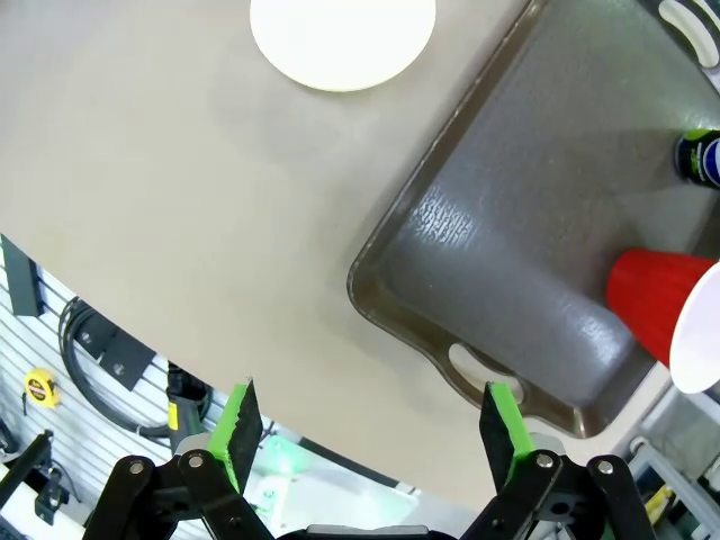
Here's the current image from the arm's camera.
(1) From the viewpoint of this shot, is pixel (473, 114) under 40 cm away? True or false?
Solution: true
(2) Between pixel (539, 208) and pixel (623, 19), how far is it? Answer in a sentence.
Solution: Taking depth into account, pixel (623, 19) and pixel (539, 208) are 20 cm apart.
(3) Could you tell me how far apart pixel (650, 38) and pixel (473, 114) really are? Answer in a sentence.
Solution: The estimated distance from pixel (473, 114) to pixel (650, 38) is 20 cm.
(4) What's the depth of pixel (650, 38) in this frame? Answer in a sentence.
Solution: Pixel (650, 38) is at a depth of 25 cm.
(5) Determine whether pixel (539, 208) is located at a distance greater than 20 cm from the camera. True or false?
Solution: true
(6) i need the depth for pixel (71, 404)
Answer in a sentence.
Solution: From where the picture was taken, pixel (71, 404) is about 50 cm away.
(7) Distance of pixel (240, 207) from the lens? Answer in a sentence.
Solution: Seen from the camera, pixel (240, 207) lies at a depth of 29 cm.
